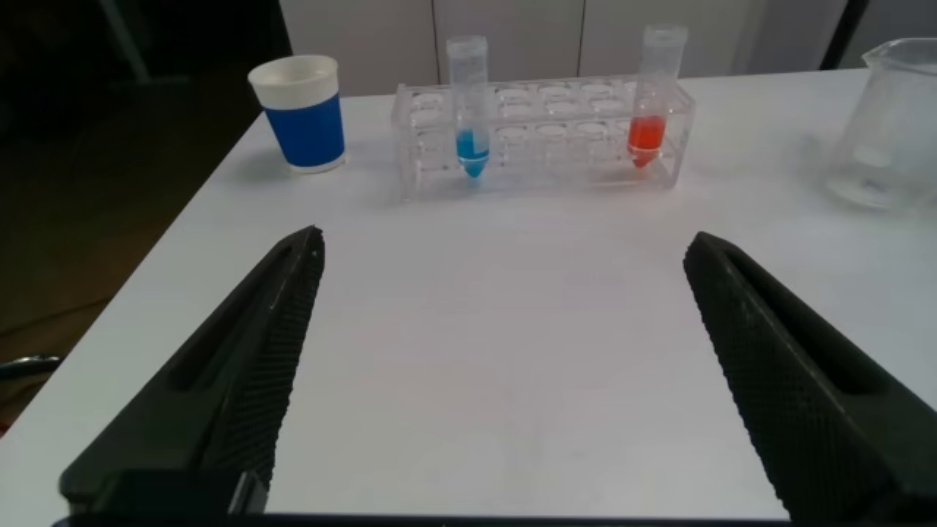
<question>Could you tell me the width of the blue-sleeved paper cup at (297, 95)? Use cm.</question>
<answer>6.3 centimetres</answer>
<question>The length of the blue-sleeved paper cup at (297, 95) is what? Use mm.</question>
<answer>106 millimetres</answer>
